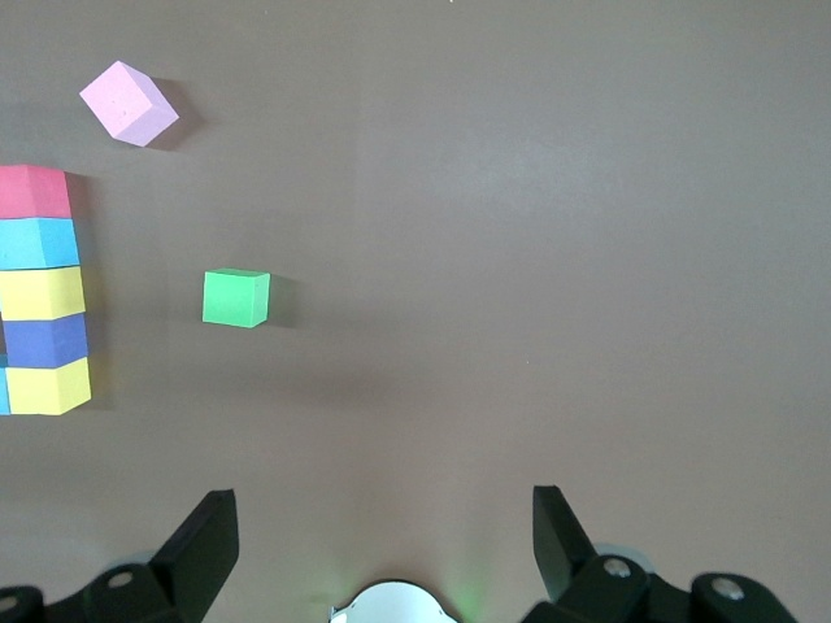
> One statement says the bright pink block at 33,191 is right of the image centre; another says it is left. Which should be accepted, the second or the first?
the second
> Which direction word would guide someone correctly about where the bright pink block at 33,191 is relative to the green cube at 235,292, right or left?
left
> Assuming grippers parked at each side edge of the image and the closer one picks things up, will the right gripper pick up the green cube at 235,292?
no
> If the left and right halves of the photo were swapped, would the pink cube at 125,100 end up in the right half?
yes
